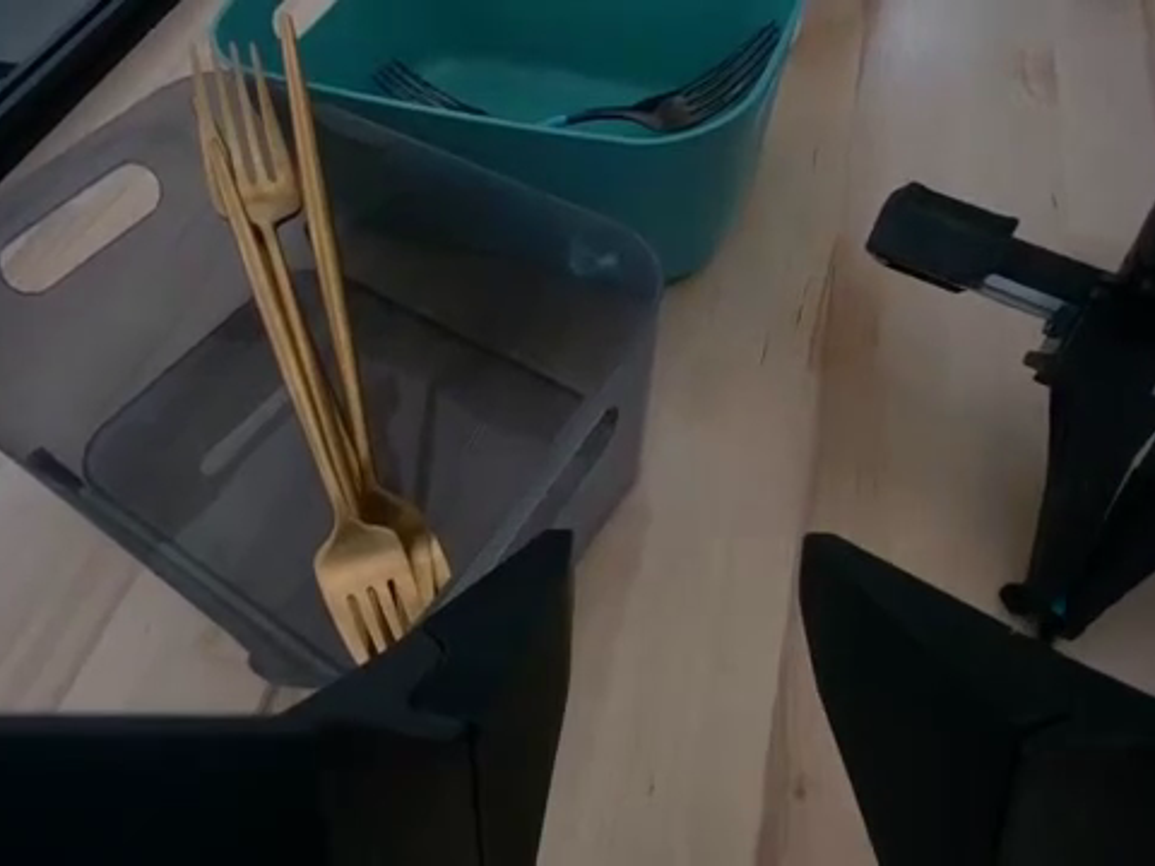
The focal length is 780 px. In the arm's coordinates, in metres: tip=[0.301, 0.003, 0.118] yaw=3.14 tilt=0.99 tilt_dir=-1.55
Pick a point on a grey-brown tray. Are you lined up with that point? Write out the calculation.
Grey-brown tray: at (455, 313)
Going straight down, the gripper lands at: (683, 782)
Gap right in the picture ≈ -0.077 m
Gap up in the picture ≈ 0.161 m
Picture right, in the arm's axes = (cos(yaw), sin(yaw)) = (cos(3.14), sin(3.14)) = (-1.000, 0.002)
Picture up, in the arm's axes = (-sin(yaw), cos(yaw)) = (-0.002, -1.000)
Move = gap right * picture right + gap up * picture up = -0.077 * (-1.000, 0.002) + 0.161 * (-0.002, -1.000) = (0.077, -0.161) m
New position = tip + move = (0.301, 0.003) + (0.077, -0.161) = (0.378, -0.158) m
Distance to move = sqrt(0.077^2 + (-0.161)^2) = 0.178 m
Lined up (within 0.02 m)? 0.178 >= 0.02, so no
